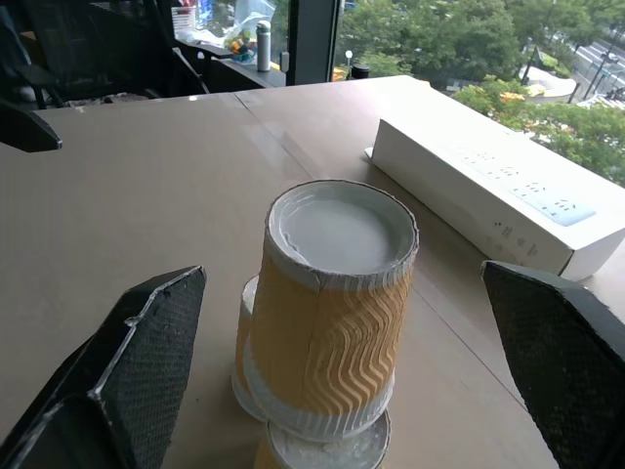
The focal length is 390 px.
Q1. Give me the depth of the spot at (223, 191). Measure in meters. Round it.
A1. 0.43

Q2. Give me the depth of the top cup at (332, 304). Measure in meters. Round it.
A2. 0.11

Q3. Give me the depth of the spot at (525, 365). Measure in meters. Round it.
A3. 0.08

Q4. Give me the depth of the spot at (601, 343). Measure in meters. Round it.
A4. 0.06

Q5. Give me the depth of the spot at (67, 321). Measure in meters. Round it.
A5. 0.29

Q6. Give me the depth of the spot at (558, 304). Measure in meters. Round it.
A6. 0.07

